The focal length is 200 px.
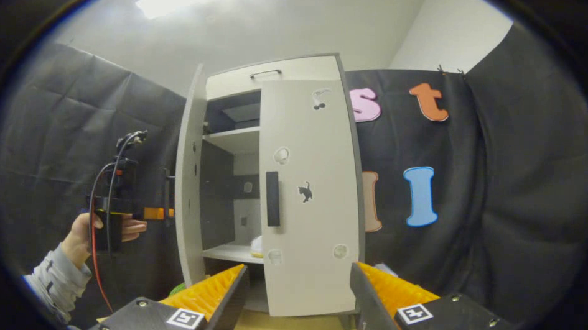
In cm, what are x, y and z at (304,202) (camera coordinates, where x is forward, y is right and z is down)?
(49.3, 2.7, 10.8)

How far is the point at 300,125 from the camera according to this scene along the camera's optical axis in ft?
1.80

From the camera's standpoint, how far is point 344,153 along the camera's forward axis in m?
0.51

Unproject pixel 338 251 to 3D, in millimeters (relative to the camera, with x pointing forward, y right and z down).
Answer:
(445, 111, 243)

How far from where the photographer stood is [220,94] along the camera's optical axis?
2.120 feet

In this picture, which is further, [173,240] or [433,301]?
[173,240]

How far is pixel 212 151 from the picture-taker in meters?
0.69

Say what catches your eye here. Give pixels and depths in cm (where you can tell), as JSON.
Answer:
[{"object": "shoe cabinet", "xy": [270, 74], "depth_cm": 64.1}, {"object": "pale shoe", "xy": [257, 245]}]

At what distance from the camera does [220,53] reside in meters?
1.73

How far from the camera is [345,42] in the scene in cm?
179.2

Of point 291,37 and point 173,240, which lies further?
point 291,37

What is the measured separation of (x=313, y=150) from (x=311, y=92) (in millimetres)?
214

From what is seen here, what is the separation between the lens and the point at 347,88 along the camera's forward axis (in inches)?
22.18

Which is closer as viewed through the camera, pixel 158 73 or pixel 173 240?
pixel 173 240

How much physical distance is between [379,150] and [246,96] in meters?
0.64

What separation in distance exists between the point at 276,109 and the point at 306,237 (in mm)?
420

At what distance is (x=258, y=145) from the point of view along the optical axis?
765 millimetres

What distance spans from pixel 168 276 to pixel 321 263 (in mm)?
995
